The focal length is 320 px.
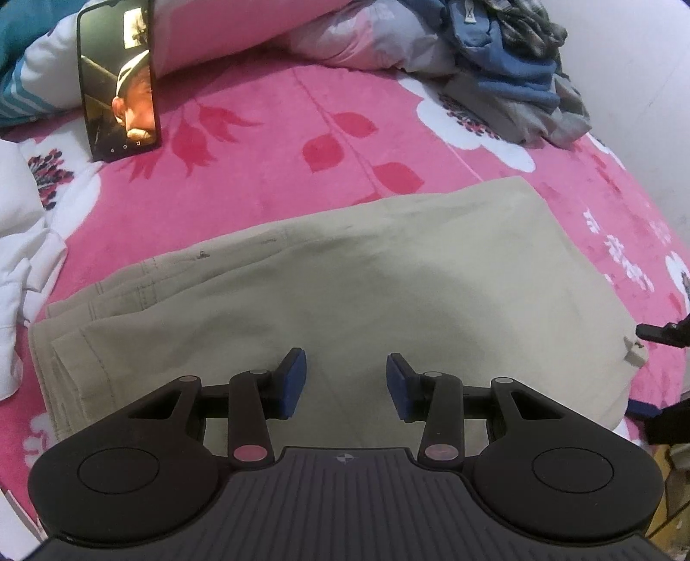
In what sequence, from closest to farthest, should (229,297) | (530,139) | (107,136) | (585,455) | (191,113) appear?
(585,455), (229,297), (107,136), (191,113), (530,139)

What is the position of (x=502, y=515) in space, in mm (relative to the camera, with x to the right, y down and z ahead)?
(28, 41, 42)

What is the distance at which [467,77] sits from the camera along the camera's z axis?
0.377 metres

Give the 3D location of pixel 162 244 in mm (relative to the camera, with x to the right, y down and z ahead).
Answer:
(-128, -28, 196)

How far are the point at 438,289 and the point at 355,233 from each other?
0.066 metres

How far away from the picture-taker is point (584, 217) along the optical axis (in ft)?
1.149

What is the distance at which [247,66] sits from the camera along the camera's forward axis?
0.327m

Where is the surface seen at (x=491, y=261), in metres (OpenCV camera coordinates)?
(0.116, -0.018, 0.241)

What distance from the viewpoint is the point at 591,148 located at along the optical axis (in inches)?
21.18

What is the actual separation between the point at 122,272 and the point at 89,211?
10.3 cm

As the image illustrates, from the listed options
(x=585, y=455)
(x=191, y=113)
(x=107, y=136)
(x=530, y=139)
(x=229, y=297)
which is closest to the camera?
(x=585, y=455)

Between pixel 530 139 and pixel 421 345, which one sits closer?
pixel 421 345

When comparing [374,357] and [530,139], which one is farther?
[530,139]

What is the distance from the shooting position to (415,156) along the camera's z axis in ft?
1.021

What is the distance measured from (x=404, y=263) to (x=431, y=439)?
151 millimetres

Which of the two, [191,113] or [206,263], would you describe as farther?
[191,113]

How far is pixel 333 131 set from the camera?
0.299 meters

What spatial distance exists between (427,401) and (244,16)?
36.6 centimetres

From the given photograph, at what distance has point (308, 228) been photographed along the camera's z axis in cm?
19.8

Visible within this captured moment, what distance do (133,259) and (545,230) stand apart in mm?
368

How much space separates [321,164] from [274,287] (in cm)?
14.6

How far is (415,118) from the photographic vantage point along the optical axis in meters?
0.352

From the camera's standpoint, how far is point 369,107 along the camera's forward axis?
338 mm
